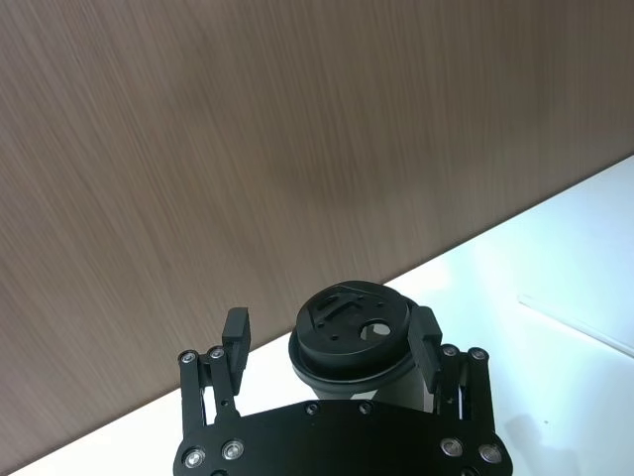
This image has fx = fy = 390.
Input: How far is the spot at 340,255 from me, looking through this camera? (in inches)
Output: Around 17.0 inches.
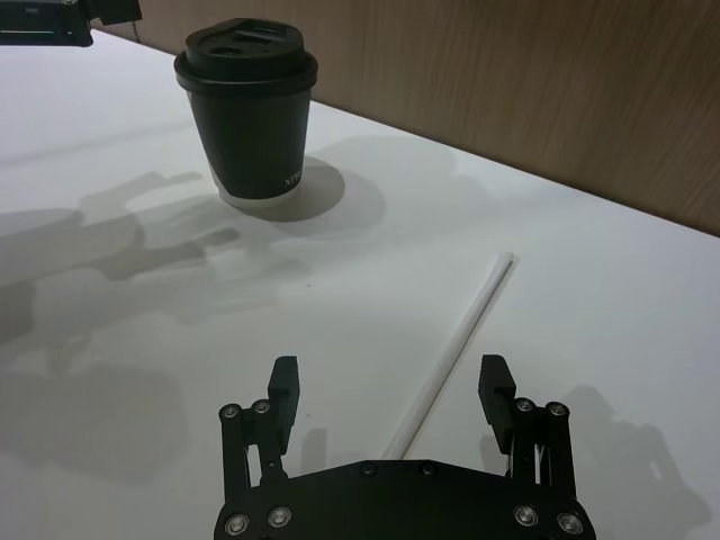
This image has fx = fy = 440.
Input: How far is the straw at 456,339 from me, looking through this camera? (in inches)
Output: Around 10.1 inches.
